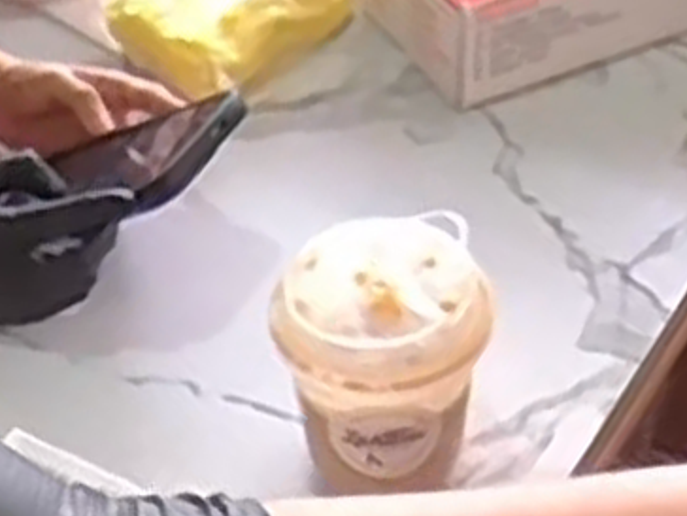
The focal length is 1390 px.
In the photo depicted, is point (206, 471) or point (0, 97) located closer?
point (206, 471)

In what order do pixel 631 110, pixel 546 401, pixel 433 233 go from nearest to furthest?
pixel 433 233
pixel 546 401
pixel 631 110

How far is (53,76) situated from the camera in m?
0.725

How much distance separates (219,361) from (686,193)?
258 mm

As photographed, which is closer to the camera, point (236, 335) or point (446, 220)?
point (446, 220)

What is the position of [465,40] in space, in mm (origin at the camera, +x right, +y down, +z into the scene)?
(67, -120, 778)

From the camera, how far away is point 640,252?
0.714m

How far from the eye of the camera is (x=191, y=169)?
634 millimetres

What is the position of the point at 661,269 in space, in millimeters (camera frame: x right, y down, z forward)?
(158, 6, 706)

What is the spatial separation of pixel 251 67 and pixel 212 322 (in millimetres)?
176

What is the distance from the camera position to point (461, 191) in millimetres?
756

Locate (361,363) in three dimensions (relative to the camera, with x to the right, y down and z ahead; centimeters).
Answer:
(0.7, 4.0, 53.1)

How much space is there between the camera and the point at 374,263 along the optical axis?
0.563m

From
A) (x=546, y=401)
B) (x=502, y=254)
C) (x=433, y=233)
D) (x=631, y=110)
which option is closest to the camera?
(x=433, y=233)

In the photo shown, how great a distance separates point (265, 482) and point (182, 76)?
10.03 inches

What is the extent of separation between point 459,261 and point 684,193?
0.221m

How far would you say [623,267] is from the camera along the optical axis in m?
0.704

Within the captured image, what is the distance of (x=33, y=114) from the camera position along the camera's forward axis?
74.0 cm

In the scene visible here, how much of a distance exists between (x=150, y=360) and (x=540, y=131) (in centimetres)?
25.7

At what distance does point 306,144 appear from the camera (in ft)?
2.580

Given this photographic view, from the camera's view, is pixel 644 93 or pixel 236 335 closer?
pixel 236 335

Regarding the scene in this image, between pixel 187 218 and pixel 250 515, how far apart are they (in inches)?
18.34

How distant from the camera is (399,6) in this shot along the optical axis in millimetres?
833
